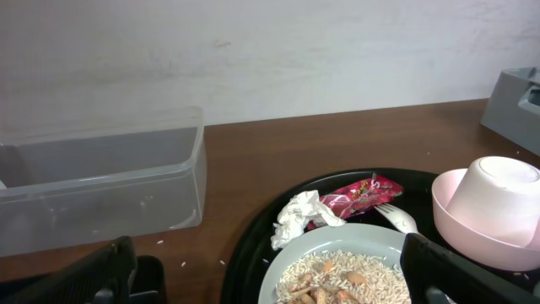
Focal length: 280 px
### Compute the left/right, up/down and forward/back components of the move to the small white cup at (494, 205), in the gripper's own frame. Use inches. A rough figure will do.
Right 8 in, down 3 in, forward 5 in

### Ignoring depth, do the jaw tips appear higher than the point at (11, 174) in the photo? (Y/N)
N

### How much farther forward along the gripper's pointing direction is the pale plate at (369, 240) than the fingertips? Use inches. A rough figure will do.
6 in

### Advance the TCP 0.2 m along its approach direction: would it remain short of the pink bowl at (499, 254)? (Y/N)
N

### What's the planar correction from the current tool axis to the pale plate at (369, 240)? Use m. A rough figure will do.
Right 0.10 m, down 0.14 m

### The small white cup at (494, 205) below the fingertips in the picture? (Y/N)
N

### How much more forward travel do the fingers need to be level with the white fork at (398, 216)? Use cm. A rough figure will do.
18 cm

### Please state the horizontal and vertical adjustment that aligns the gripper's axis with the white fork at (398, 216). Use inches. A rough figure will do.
Right 6 in, down 5 in

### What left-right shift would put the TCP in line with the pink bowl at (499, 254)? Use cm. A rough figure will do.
Right 20 cm

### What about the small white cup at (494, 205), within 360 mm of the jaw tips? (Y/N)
Y

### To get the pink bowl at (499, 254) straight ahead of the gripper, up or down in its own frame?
Down

